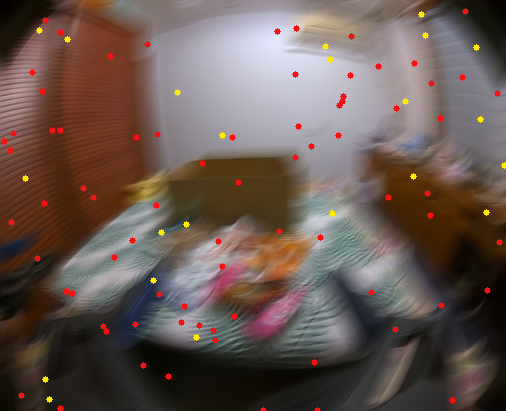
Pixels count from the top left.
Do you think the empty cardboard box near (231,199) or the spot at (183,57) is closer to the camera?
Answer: the empty cardboard box near (231,199)
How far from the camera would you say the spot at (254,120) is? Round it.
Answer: 2.0 meters
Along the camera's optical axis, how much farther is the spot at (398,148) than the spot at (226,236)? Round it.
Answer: 0.9 meters
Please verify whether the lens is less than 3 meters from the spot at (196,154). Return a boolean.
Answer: true
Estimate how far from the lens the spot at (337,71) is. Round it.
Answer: 1.6 meters
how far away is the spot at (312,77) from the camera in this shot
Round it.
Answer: 1.7 meters
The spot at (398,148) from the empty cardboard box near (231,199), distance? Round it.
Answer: 1.7 meters
